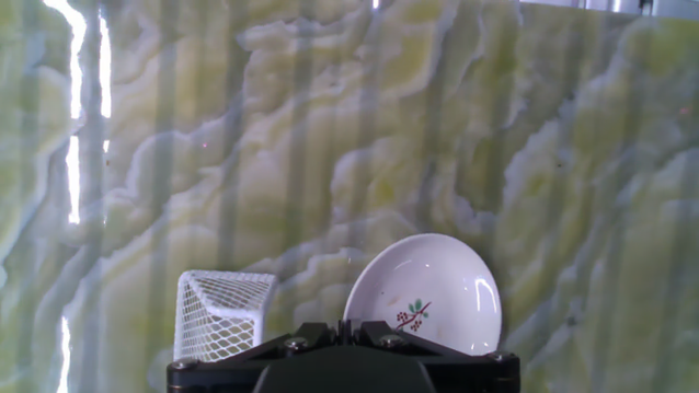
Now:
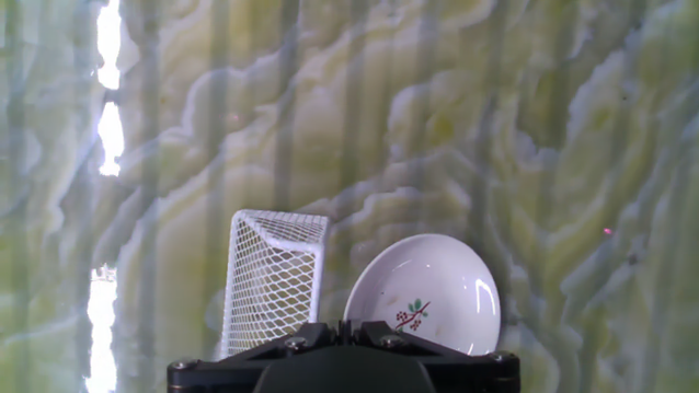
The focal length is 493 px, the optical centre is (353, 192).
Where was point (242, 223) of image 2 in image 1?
[187, 286]
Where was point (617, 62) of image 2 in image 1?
[552, 132]
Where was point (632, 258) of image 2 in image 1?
[571, 320]
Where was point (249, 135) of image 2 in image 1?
[193, 196]
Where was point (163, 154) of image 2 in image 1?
[108, 215]
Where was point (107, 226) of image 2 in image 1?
[51, 284]
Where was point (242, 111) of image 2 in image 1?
[187, 172]
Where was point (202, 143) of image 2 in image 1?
[146, 204]
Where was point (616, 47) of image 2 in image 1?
[550, 117]
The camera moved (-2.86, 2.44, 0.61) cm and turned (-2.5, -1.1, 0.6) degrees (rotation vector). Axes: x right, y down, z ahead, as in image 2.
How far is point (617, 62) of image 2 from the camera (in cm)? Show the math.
Same point in image 1: (552, 132)
Lens distortion: small
With the camera's turn undone = (552, 132) rotated by (2.5, 1.1, -0.6) degrees = (564, 107)
Parallax in x = 564 − 617 = -53 px
Pixels from centre = 564 − 353 = 211 px
Depth = (focal length × move right − pixels from centre × move ahead) ÷ parallax = (493 × (-2.86) − 211 × 0.61) ÷ (-53) = (-1409.98 − 128.71) ÷ (-53) = -1538.69 ÷ (-53) = 29.0 cm
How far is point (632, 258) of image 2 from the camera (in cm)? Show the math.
Same point in image 1: (571, 320)
Lens distortion: small
With the camera's turn undone = (571, 320) rotated by (2.5, 1.1, -0.6) degrees = (581, 296)
Parallax in x = 581 − 632 = -51 px
Pixels from centre = 581 − 353 = 228 px
Depth = (focal length × move right − pixels from centre × move ahead) ÷ parallax = (493 × (-2.86) − 228 × 0.61) ÷ (-51) = (-1409.98 − 139.08) ÷ (-51) = -1549.06 ÷ (-51) = 30.4 cm
